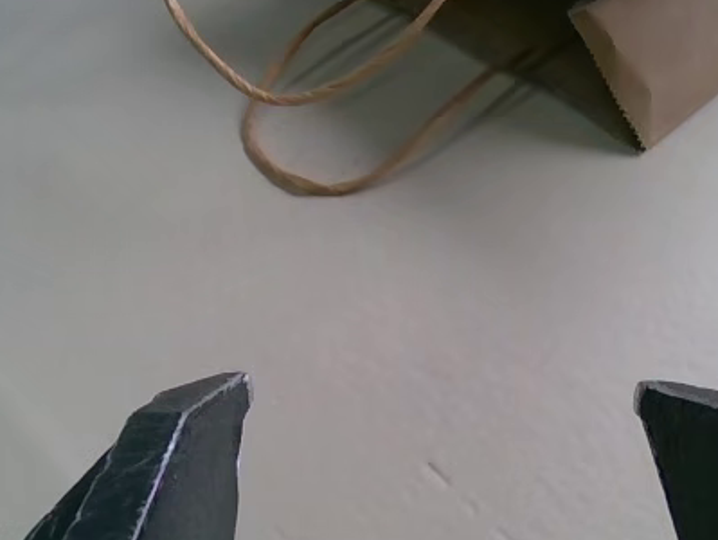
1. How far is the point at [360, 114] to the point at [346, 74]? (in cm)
2 cm
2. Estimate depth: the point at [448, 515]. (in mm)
161 mm
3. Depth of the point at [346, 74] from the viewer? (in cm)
27 cm
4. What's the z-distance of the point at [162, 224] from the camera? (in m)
0.24 m
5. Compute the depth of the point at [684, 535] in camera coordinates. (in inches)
3 in
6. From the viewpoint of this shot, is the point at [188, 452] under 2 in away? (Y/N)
N
